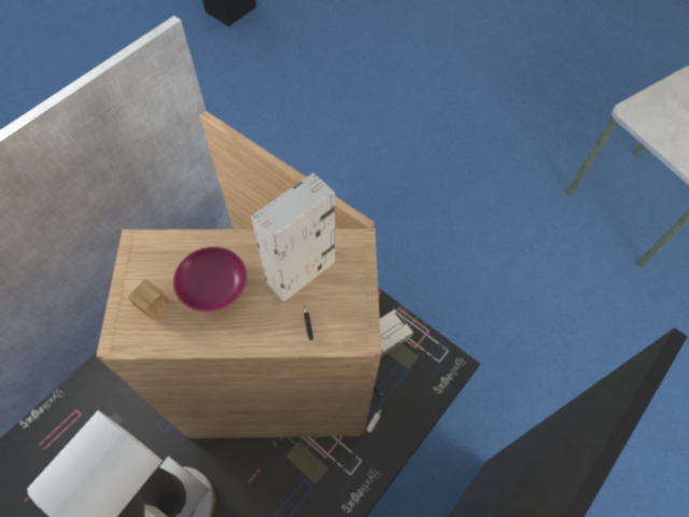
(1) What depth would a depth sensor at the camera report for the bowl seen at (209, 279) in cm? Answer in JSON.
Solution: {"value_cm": 78.0}
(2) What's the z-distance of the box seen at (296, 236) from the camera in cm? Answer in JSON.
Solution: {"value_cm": 65.9}
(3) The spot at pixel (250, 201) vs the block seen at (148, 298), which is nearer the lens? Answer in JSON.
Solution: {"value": "block seen at (148, 298)"}
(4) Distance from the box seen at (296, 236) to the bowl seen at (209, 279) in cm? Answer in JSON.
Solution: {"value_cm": 18.7}
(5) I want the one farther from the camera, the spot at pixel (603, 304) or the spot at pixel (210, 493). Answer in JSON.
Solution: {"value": "spot at pixel (603, 304)"}
